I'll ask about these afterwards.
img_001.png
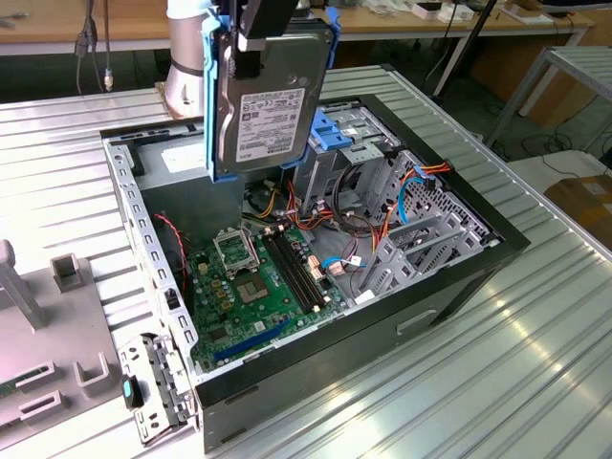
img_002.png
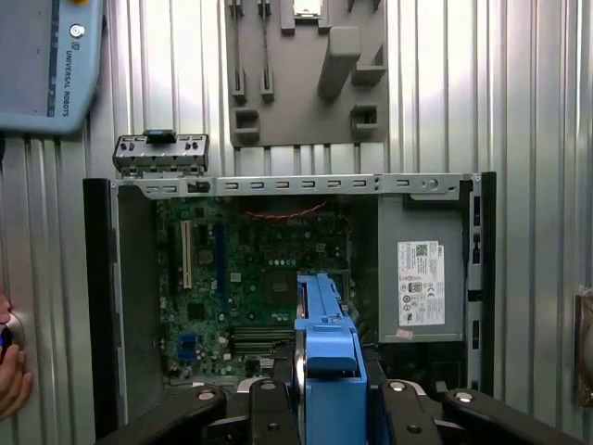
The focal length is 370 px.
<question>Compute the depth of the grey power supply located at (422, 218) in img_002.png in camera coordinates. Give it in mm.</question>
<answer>332</answer>
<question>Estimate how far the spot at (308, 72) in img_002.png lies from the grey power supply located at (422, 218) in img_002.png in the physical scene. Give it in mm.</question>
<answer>256</answer>
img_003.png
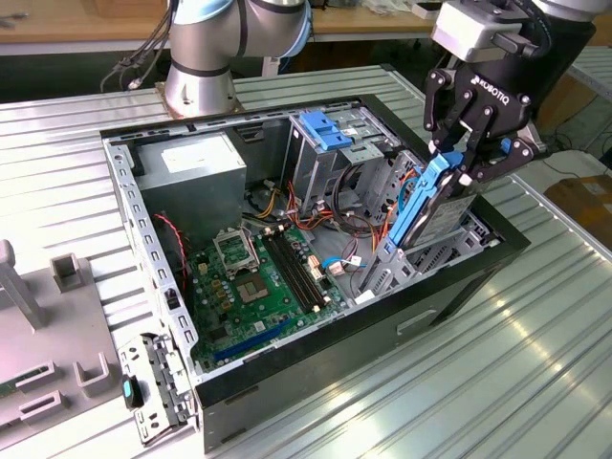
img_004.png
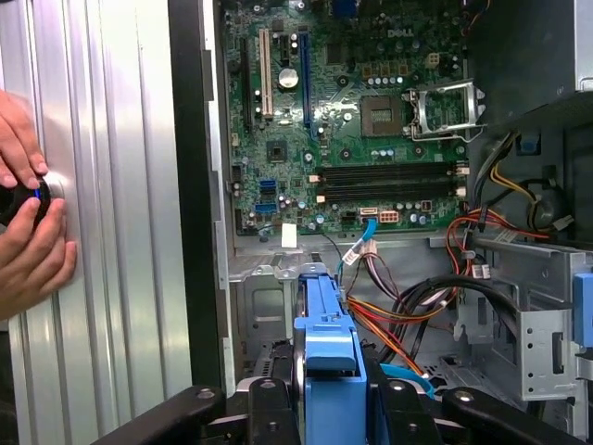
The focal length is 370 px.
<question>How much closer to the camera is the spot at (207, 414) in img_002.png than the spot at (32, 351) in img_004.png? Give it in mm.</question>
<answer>307</answer>
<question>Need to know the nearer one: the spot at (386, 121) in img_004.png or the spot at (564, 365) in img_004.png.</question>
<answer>spot at (564, 365) in img_004.png</answer>
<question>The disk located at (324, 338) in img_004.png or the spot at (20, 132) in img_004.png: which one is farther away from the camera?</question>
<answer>spot at (20, 132) in img_004.png</answer>
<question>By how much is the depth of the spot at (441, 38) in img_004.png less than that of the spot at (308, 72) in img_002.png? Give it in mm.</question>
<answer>100</answer>
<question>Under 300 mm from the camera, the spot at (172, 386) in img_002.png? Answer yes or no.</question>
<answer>no</answer>
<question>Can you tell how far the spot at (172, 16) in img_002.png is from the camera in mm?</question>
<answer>476</answer>
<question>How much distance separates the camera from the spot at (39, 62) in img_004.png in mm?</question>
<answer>398</answer>
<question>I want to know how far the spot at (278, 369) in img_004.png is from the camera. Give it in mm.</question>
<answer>129</answer>
